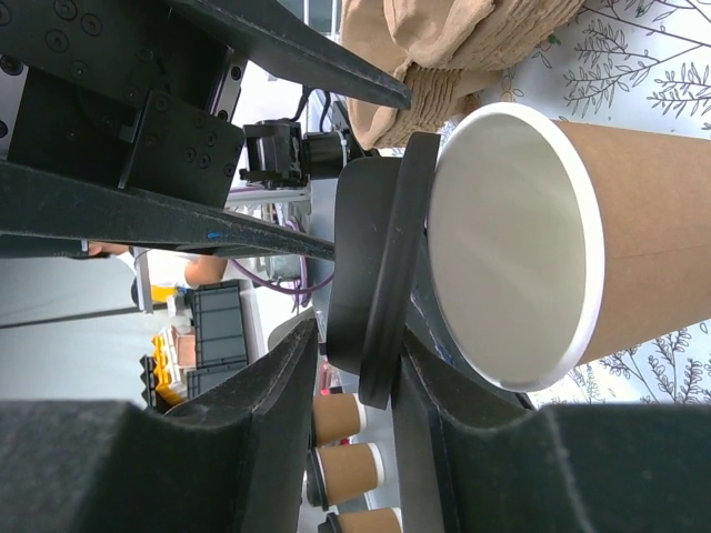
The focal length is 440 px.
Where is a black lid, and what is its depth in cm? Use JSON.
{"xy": [317, 496], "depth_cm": 60.5}
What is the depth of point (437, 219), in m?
0.174
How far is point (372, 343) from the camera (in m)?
0.106
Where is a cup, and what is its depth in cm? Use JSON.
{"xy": [593, 249], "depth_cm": 10.1}
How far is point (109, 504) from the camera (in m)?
0.032
